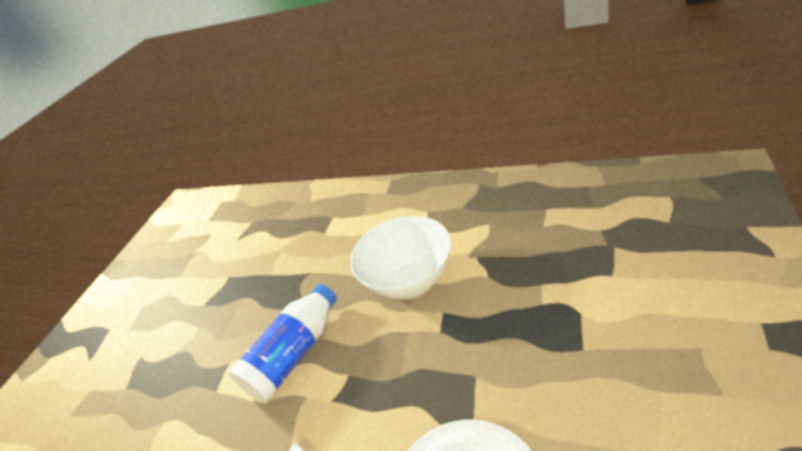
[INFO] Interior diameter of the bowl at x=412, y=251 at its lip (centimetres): 11.9 cm
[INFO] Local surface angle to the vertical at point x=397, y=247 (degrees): 35 deg
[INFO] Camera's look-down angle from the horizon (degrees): 39 deg
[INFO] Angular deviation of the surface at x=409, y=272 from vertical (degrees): 90 deg
